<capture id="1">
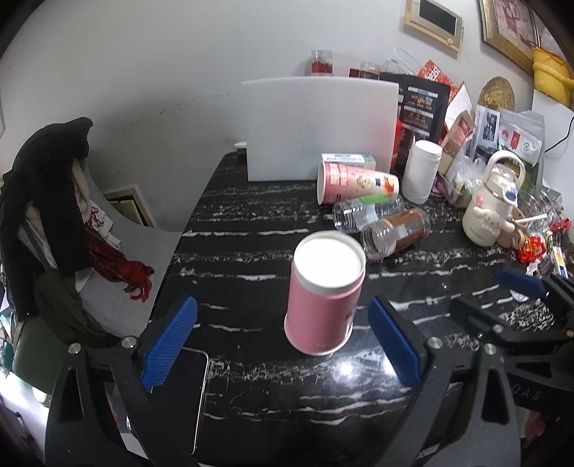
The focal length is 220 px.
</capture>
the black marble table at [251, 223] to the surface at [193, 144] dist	46.4 centimeters
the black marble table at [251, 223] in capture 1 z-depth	42.4 centimeters
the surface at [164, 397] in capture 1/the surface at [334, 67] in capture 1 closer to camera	the surface at [164, 397] in capture 1
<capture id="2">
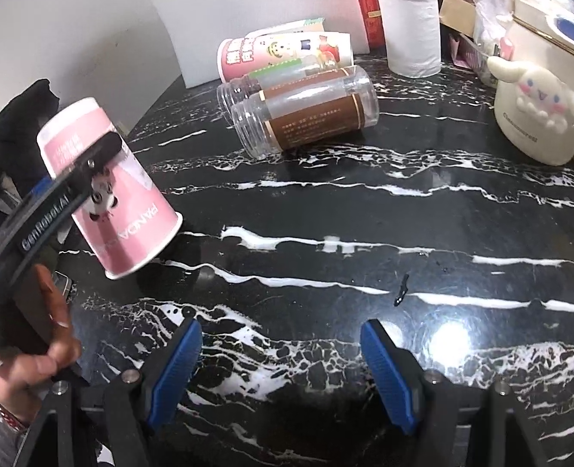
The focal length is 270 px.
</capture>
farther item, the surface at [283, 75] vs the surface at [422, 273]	the surface at [283, 75]
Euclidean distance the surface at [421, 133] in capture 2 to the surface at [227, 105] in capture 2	19.5 centimeters
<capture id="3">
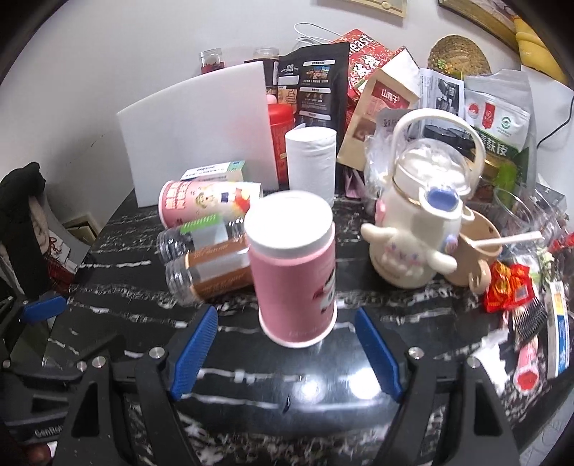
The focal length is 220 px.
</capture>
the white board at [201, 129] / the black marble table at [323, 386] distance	43.3 centimeters
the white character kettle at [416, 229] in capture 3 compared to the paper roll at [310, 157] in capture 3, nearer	the white character kettle
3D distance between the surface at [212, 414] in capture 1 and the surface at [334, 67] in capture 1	80.2 centimeters
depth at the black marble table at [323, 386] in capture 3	18.3 centimeters
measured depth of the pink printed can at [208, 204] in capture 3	31.5 centimeters
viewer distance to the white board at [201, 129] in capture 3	34.3 centimeters
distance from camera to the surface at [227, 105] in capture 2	25.0 centimeters
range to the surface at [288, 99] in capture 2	19.6 centimeters
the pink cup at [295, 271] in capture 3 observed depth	13.9 centimeters
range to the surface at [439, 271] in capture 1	31.2 centimeters
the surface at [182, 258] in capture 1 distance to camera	36.5 centimeters
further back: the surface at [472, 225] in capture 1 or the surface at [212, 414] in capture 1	the surface at [472, 225] in capture 1
